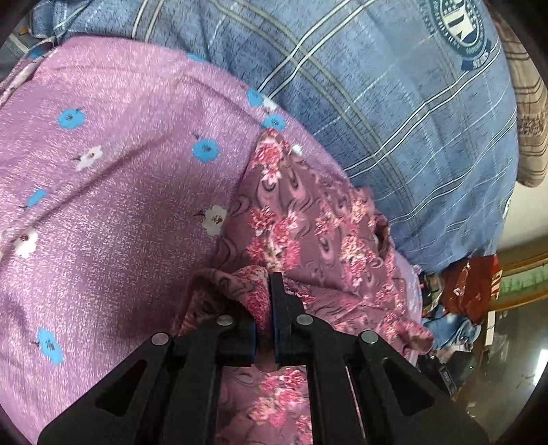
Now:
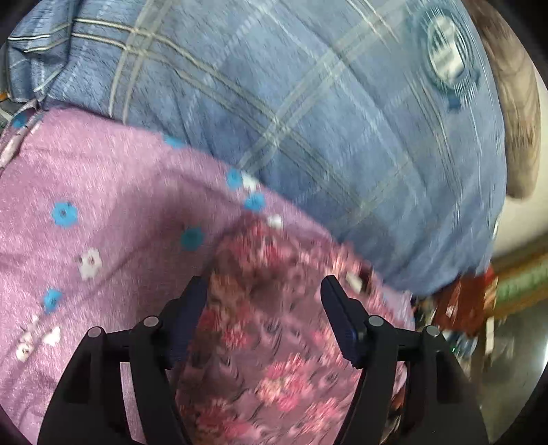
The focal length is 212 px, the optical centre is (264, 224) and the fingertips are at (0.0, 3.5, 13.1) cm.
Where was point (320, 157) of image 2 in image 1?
[340, 85]
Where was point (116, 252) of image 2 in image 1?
[121, 143]
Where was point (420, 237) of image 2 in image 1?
[435, 196]
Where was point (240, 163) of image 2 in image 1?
[260, 84]
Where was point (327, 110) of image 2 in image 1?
[347, 42]
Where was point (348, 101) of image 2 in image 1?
[366, 38]
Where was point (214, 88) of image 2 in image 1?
[240, 13]
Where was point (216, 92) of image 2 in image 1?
[242, 17]
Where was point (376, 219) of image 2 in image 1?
[394, 163]
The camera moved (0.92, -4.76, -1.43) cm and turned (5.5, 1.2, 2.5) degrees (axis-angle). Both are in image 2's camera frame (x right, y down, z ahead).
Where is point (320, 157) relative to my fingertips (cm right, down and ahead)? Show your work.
In image 1: (340, 85)
Lens distortion: too large to triangulate
Depth by eye ≈ 16.6 cm
Right of the camera ≈ 4.6 cm
Down from the camera ≈ -5.5 cm
Offset = (right, down, depth) - fingertips = (4.6, -5.5, 16.6) - (0.0, 3.5, 13.1) = (4.6, -9.0, 3.5) cm
Would the fingertips close on that exact spot? no
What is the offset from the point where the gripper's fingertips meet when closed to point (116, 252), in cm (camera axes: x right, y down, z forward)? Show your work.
In image 1: (121, 143)
Lens distortion: too large to triangulate
Depth by eye ≈ 11.2 cm
Right of the camera ≈ -9.6 cm
Down from the camera ≈ 1.8 cm
Offset = (right, down, depth) - fingertips = (-9.6, 1.8, 11.2) - (0.0, 3.5, 13.1) = (-9.6, -1.7, -1.9) cm
Would the fingertips close on that exact spot? no
